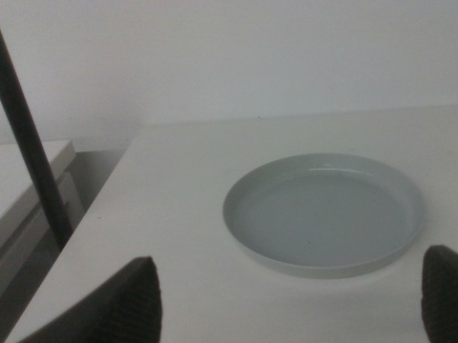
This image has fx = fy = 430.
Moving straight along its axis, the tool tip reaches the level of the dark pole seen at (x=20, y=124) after 29.0 cm.
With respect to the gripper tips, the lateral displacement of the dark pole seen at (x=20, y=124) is 24.3 cm to the left.
